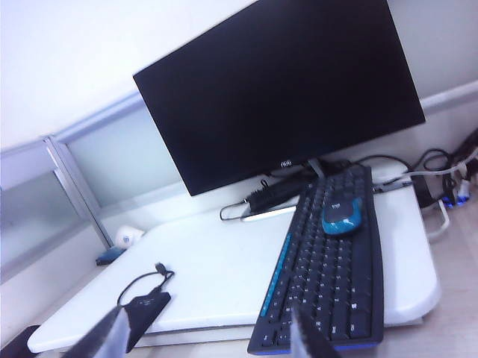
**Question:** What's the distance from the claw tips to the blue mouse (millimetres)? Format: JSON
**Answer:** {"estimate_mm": 410}

